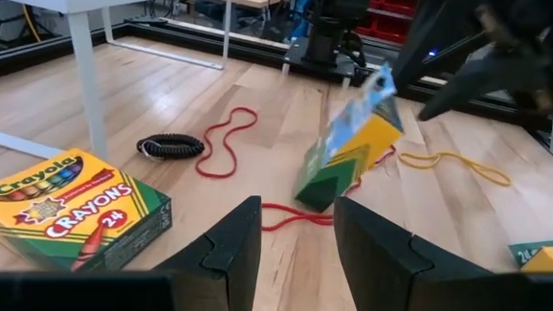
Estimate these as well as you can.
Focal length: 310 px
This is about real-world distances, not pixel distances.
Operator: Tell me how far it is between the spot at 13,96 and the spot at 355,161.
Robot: 369 mm.
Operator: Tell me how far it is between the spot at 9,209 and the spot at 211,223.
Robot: 123 mm.
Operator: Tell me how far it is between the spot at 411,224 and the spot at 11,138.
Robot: 363 mm.
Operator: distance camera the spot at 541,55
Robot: 207 mm.
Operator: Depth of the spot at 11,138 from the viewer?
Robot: 271 mm.
